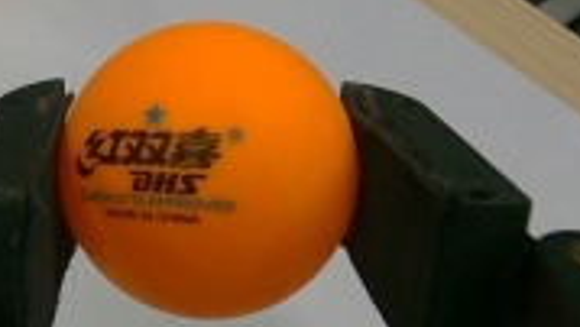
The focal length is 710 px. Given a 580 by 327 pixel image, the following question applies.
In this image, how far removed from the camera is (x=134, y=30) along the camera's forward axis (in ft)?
1.07

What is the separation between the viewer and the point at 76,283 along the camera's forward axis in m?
0.24

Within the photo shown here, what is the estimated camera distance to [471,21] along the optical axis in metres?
0.45

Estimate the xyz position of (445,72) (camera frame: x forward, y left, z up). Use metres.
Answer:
(0.375, -0.076, 0.047)

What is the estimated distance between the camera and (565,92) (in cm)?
43.0

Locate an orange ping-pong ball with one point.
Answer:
(205, 192)

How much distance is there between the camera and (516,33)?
17.74 inches

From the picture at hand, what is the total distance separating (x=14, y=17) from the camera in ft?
1.01

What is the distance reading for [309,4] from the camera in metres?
0.38

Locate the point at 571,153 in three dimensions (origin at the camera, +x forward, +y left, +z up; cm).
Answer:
(36.6, -13.0, 0.6)

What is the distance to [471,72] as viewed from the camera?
38.1 centimetres
